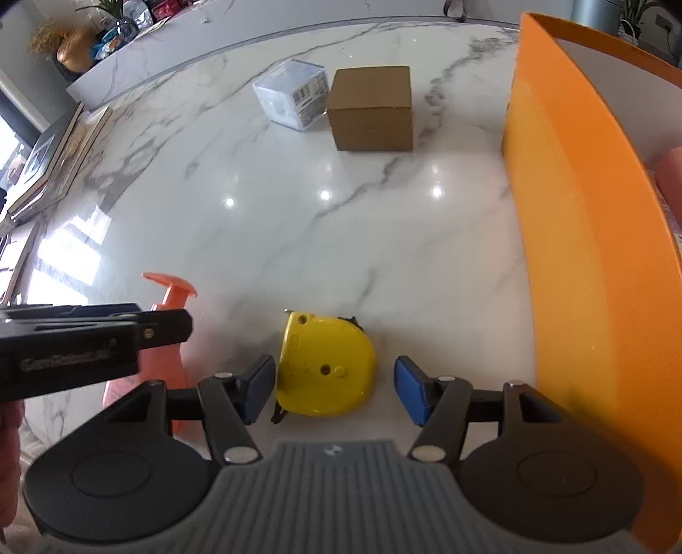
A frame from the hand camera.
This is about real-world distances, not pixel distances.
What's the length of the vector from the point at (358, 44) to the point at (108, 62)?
81.7 inches
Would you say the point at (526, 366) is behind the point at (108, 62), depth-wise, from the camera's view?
no
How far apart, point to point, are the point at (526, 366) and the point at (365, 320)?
3.8 inches
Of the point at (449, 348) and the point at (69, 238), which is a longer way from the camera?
the point at (69, 238)
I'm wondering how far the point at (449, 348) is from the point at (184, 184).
10.1 inches
